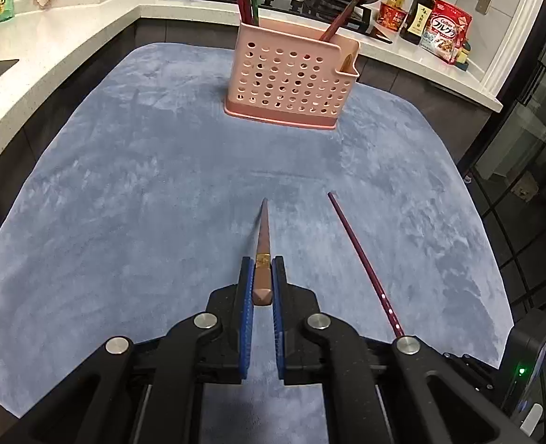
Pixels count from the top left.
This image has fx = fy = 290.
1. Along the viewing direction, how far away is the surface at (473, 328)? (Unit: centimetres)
29.4 centimetres
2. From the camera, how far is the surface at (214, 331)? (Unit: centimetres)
8.2 centimetres
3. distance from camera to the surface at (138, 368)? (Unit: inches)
2.7 inches
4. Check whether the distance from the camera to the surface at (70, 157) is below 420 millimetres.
yes
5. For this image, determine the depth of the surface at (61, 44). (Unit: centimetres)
35.0 centimetres
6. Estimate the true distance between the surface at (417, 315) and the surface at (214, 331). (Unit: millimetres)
287 millimetres
